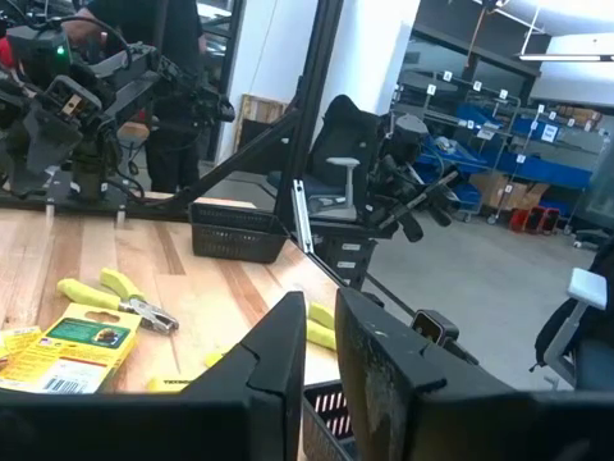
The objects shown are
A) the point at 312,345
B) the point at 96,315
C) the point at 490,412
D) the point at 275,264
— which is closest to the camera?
the point at 490,412

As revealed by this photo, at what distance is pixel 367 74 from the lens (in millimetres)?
4638

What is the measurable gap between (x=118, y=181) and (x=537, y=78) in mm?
5548

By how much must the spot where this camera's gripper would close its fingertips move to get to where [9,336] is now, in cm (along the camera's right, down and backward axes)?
(-26.2, 7.1, -23.2)

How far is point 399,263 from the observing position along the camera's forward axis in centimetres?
322.1

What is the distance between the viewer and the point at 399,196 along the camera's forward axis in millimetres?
964

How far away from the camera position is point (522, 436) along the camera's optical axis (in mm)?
37

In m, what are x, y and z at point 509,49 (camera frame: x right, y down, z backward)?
(2.370, -2.123, -4.973)

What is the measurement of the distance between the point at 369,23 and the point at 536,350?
396.2cm

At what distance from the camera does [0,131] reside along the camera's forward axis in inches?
18.71

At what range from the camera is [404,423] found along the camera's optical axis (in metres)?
0.062

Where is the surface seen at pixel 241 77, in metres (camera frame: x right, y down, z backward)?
(-0.760, -1.747, -4.714)

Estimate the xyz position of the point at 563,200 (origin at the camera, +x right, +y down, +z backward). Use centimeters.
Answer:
(309.0, -36.2, -514.3)

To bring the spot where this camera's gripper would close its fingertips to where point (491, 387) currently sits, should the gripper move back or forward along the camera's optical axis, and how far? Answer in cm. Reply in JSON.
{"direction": "back", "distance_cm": 4.9}

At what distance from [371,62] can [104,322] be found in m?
4.731

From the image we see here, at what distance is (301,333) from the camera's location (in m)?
0.080

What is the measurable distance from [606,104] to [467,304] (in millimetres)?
3353

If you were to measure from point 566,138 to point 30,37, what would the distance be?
569.3 cm

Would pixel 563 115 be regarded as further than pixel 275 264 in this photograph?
Yes

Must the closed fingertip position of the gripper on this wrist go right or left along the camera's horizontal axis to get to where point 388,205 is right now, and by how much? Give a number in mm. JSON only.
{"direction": "right", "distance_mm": 179}

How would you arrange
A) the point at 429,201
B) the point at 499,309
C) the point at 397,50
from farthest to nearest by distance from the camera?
the point at 397,50 → the point at 499,309 → the point at 429,201

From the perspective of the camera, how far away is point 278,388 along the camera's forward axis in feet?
0.190

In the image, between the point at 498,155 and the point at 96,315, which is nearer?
the point at 96,315

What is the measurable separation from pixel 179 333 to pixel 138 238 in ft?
0.867

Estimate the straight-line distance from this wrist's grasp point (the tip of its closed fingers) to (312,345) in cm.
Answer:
37.7

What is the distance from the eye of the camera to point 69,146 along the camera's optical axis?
48.8 centimetres

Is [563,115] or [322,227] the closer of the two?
[322,227]
